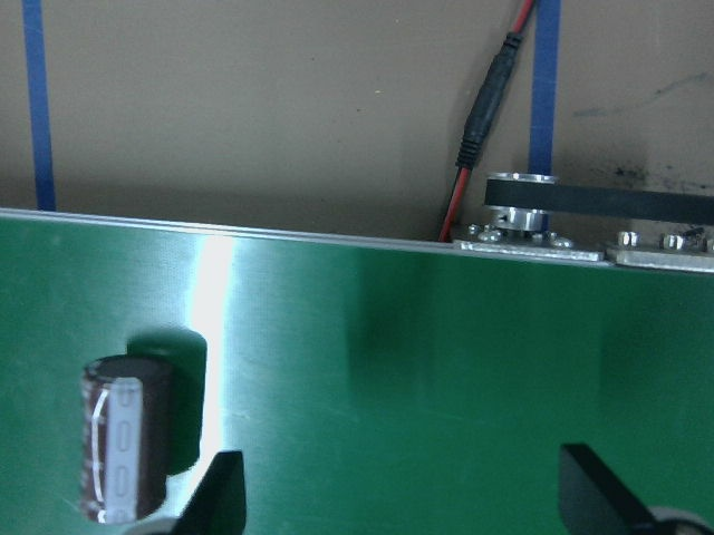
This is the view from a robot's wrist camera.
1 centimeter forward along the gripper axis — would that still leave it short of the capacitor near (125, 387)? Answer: yes
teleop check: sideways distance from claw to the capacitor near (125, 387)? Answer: left: 9.4 centimeters
